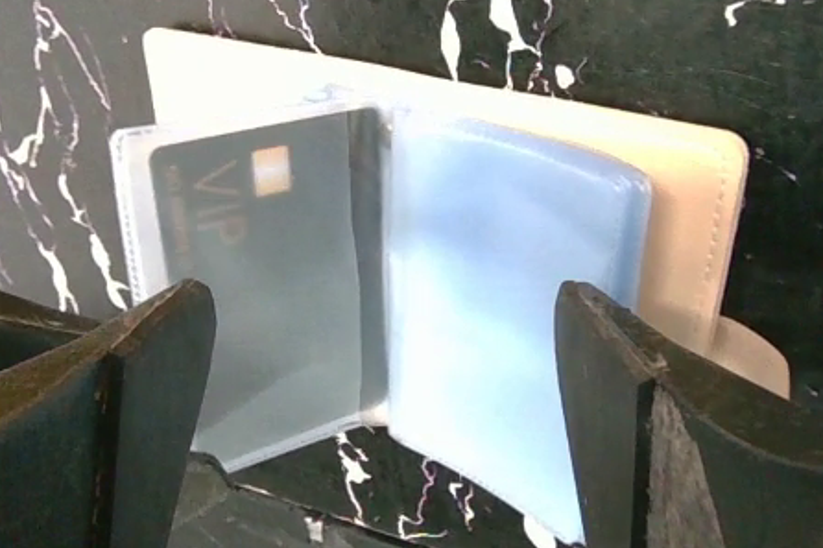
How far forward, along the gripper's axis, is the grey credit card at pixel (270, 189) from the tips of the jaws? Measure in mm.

34 mm

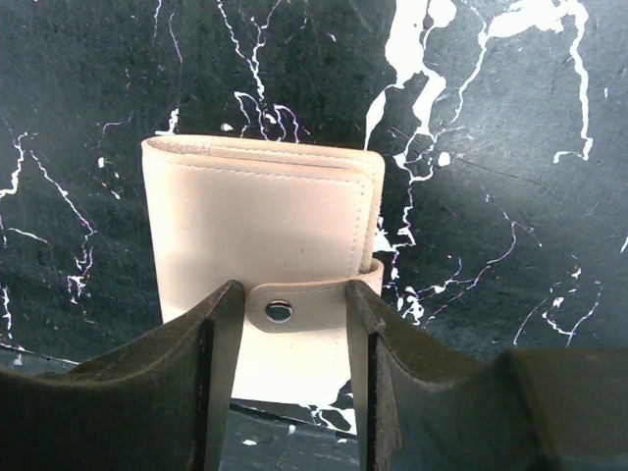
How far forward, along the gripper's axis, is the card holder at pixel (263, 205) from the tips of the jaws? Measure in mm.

14 mm

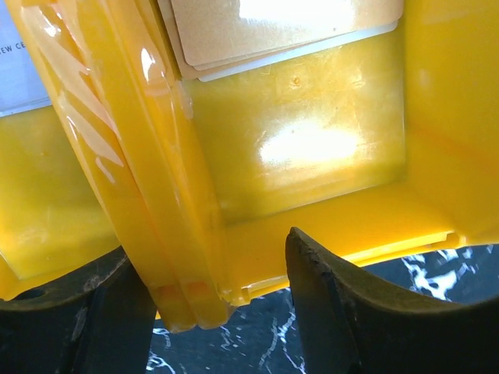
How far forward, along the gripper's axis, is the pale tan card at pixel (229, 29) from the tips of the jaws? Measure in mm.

54 mm

